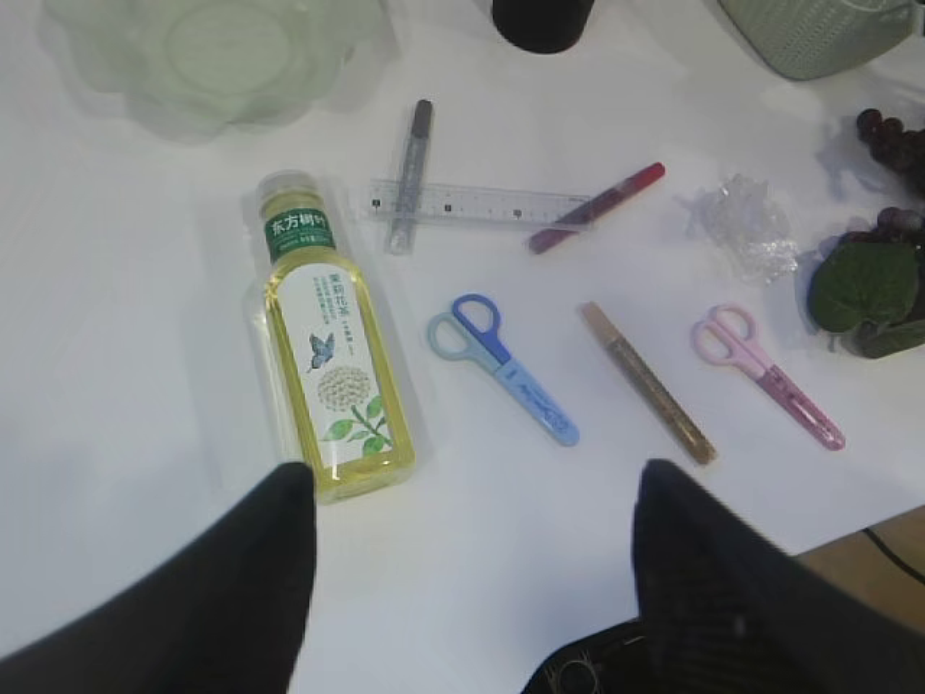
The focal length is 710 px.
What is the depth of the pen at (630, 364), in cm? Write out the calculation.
True span ≈ 12.9 cm
Edges: (583, 305), (708, 460)
Span in the image = sqrt((708 - 583)^2 + (460 - 305)^2) = 199 px
Distance = focal length * true span / span in the image = 710 * 12.9 / 199 = 46.0 cm
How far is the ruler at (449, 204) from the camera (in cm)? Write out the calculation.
True span ≈ 14.6 cm
Edges: (366, 199), (568, 213)
Span in the image = sqrt((568 - 366)^2 + (213 - 199)^2) = 202 px
Distance = focal length * true span / span in the image = 710 * 14.6 / 202 = 51.3 cm
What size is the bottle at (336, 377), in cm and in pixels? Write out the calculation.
True span ≈ 20.3 cm
Edges: (279, 174), (369, 490)
Span in the image = sqrt((369 - 279)^2 + (490 - 174)^2) = 329 px
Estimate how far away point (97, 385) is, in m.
0.428
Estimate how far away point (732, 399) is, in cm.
48.6
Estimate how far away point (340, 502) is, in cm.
42.2
